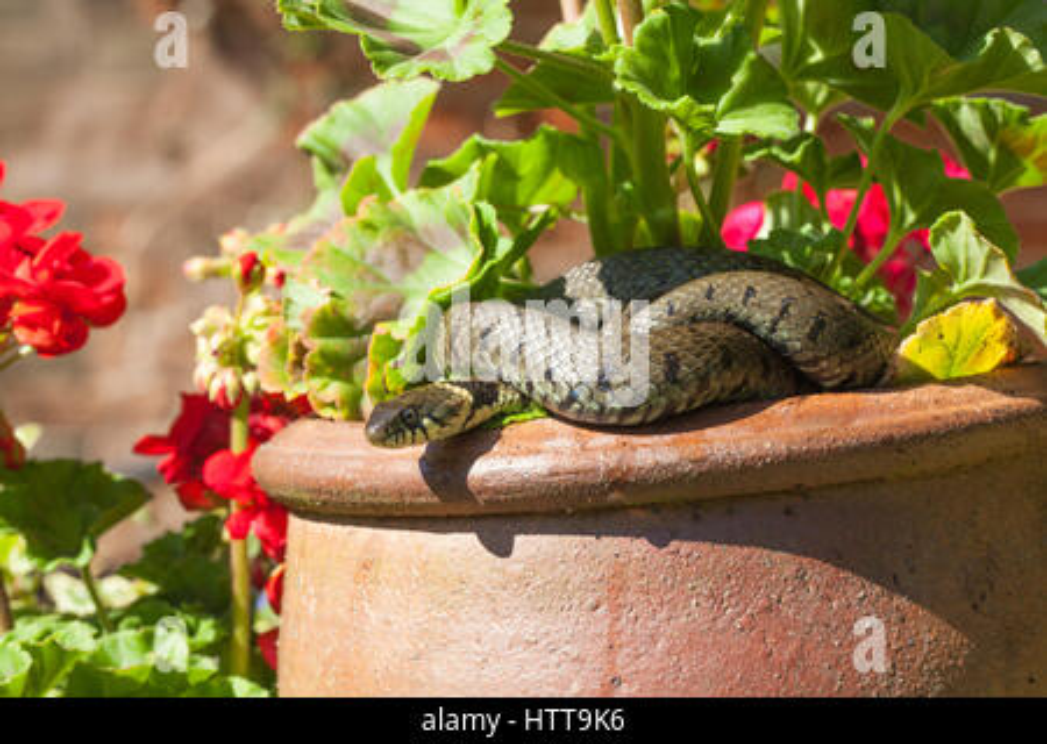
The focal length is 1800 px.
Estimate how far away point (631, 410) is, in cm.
52.3
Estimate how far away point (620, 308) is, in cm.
59.2
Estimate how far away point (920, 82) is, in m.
0.575
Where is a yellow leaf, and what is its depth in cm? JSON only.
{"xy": [959, 342], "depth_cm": 55.8}
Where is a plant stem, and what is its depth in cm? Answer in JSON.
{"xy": [240, 561], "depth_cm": 65.9}
